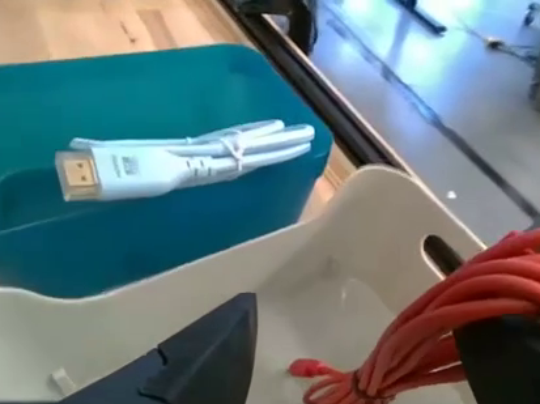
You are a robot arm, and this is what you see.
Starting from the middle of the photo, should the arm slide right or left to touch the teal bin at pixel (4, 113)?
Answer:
left
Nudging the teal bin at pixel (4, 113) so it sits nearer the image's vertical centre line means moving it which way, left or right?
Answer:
right
